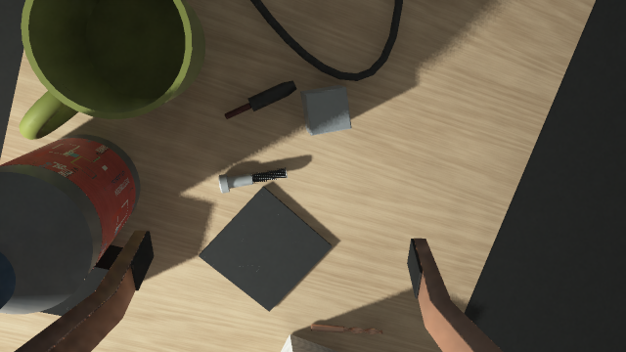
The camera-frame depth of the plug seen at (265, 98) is 312 mm.
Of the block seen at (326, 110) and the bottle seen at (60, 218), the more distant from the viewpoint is the block.
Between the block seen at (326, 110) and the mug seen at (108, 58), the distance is 137 mm.
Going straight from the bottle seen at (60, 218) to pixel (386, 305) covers 243 mm.
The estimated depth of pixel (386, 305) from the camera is 369 mm.
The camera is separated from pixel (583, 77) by 349 mm.
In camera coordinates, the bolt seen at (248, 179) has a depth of 322 mm.
